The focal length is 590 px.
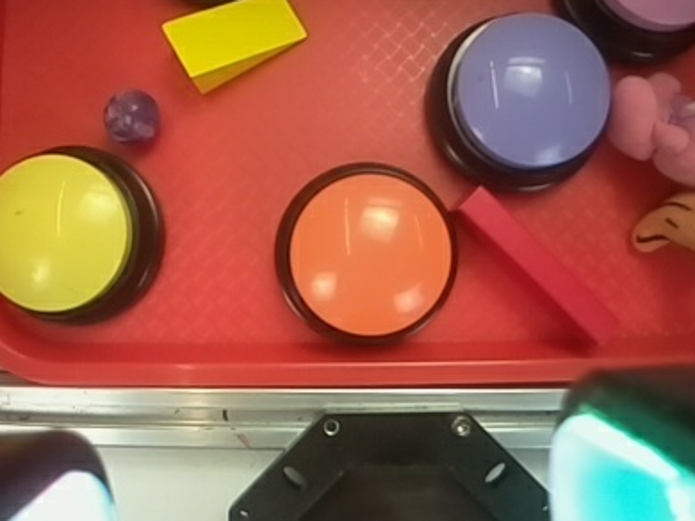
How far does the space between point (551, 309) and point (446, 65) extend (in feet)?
0.414

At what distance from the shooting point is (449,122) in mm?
274

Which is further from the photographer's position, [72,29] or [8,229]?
[72,29]

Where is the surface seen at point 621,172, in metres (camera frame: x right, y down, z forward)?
(0.141, -0.045, 0.299)

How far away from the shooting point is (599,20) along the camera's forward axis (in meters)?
0.283

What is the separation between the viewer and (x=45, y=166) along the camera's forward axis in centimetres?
25.8

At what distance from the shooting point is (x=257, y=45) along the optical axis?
281 millimetres

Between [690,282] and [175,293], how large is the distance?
26.1 cm

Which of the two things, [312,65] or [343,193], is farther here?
[312,65]

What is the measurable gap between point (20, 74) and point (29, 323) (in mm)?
126

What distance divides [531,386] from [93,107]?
25.8 cm

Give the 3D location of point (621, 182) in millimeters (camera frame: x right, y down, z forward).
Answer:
(141, -40, 299)

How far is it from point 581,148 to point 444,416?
0.137 metres

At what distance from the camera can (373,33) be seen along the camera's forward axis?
0.971ft

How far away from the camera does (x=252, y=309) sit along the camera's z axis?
28.8 cm

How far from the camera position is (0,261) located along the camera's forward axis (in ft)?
0.836

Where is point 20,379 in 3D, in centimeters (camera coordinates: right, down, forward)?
(-16.0, 5.8, 28.1)

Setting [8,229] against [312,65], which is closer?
[8,229]

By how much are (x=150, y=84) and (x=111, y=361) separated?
137mm

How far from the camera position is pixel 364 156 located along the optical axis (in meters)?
0.293

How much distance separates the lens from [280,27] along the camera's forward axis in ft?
0.943
